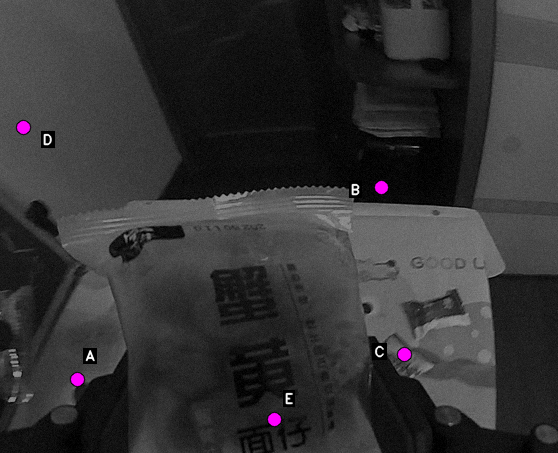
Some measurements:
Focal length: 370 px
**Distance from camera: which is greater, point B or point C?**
Point B, I'd say.

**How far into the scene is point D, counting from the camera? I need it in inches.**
The camera is 36.4 in from point D.

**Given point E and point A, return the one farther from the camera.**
The farther one is point A.

